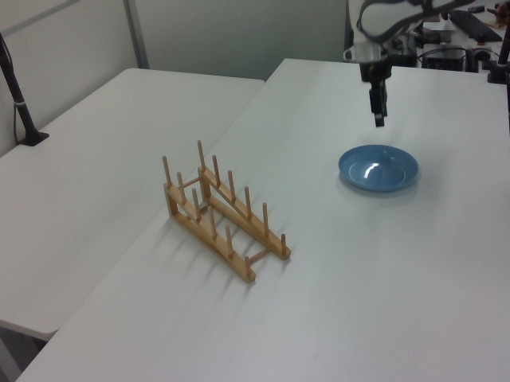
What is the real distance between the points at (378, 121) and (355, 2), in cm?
29.3
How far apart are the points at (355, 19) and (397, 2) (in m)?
0.166
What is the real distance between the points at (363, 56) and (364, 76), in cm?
5.3
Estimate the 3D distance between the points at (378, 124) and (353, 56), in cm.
18.6
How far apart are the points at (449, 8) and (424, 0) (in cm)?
5.1
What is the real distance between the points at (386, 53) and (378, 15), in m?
0.169
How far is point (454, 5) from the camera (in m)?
0.959
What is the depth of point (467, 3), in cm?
95.4
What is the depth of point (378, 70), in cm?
120.4
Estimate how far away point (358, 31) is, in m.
1.183
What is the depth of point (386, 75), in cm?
121.3
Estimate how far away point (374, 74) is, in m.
1.209
